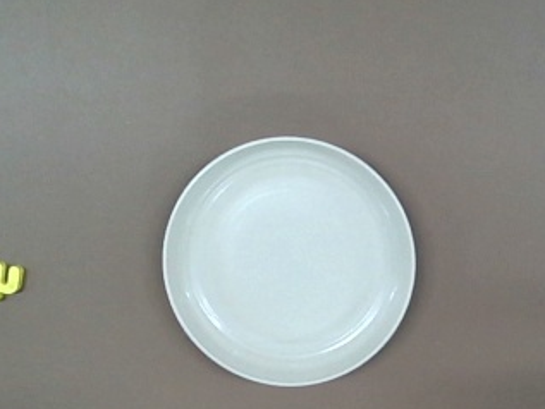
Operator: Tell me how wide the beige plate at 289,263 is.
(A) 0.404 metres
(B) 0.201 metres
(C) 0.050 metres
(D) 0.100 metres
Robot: (B) 0.201 metres
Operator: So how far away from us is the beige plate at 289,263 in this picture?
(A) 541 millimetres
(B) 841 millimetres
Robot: (A) 541 millimetres
